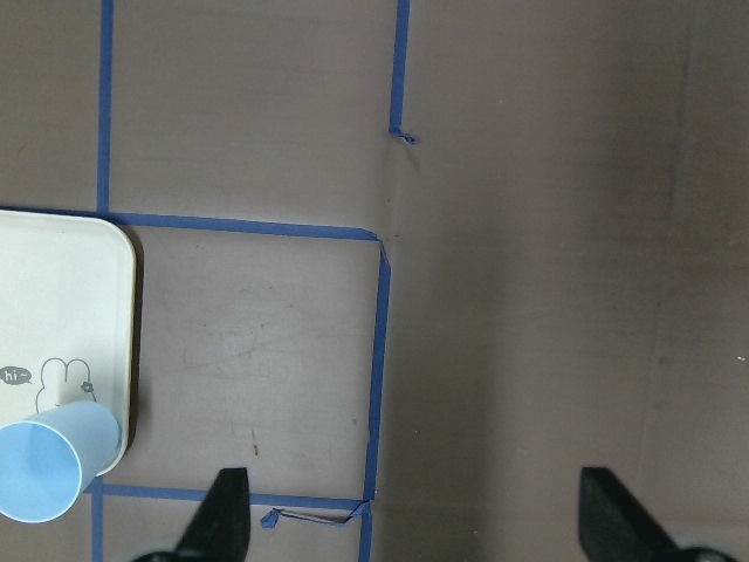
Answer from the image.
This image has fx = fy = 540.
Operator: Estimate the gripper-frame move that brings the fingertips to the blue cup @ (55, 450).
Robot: left: 11.4 in, down: 4.7 in, forward: 11.3 in
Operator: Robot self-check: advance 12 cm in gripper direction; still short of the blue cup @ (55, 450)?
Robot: yes
